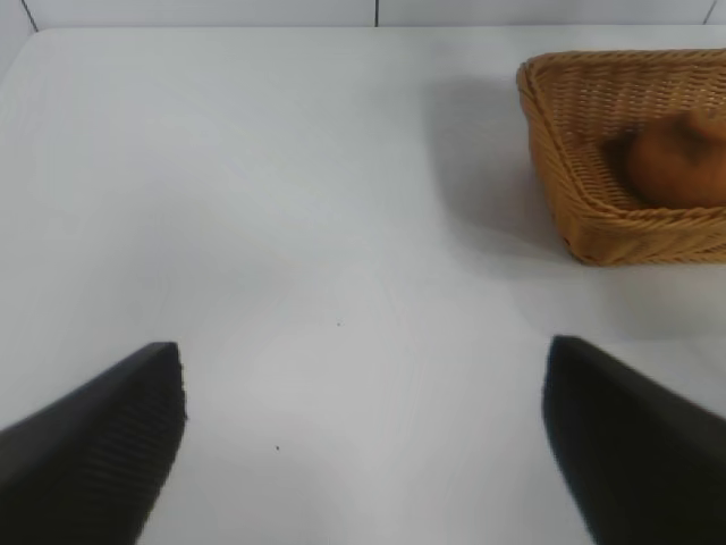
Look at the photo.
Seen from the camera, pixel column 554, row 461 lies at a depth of 35.0cm.
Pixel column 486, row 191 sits 50.8cm from the camera.
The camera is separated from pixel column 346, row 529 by 32.2cm.
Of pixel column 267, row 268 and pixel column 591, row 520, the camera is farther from pixel column 267, row 268.
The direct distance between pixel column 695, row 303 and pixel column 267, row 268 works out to 31.7cm.
